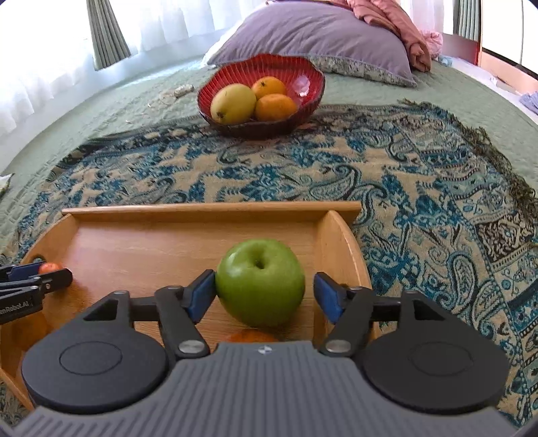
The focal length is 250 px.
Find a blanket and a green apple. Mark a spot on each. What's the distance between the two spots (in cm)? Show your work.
Blanket: at (420, 188), depth ≈ 24.1 cm
Green apple: at (260, 281), depth ≈ 12.0 cm
Difference in the image plane ≈ 18.5 cm
Depth difference = 24.1 - 12.0 = 12.1 cm
Total distance = sqrt(difference in the image plane^2 + depth difference^2) = sqrt(18.5^2 + 12.1^2) = 22.1 cm
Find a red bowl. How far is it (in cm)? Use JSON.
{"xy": [303, 77], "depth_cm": 38.5}
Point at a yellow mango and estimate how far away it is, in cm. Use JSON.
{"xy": [233, 103], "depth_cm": 34.9}
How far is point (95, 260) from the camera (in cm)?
22.3
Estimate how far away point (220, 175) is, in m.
0.301
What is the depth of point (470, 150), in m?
0.280
